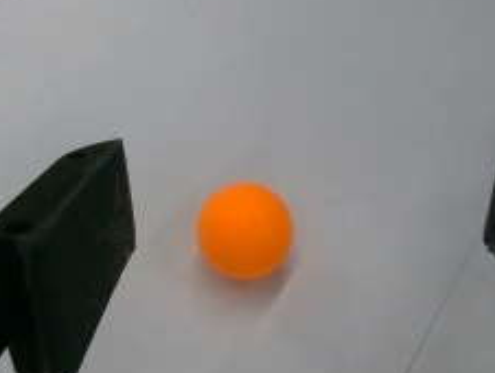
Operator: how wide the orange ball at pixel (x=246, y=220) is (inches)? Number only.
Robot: 1.5
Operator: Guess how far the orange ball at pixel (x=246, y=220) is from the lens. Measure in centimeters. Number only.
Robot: 18.2
